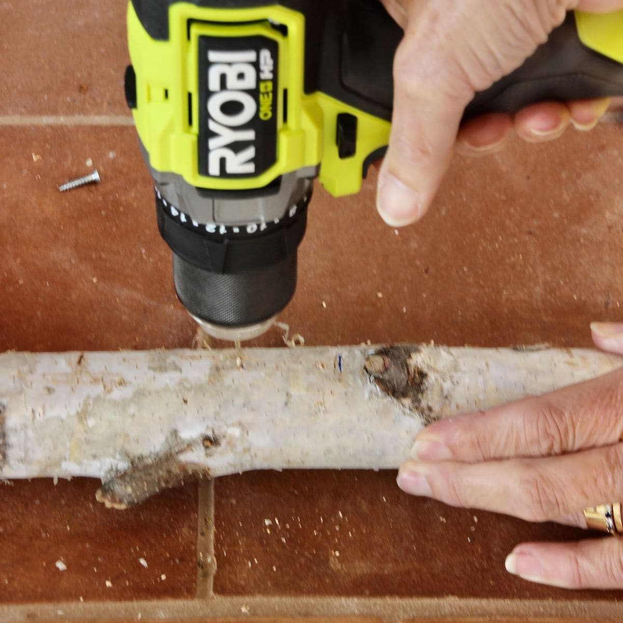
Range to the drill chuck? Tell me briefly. It's roughly 346 millimetres from the lens.
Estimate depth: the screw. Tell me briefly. The screw sits about 479 millimetres away.
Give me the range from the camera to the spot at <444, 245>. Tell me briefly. I'd say 468 millimetres.
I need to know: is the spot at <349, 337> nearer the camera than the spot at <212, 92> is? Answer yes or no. No.
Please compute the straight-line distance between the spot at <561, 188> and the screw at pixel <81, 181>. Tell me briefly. My estimate is 221 millimetres.
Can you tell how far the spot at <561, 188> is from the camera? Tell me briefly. Its depth is about 485 millimetres.
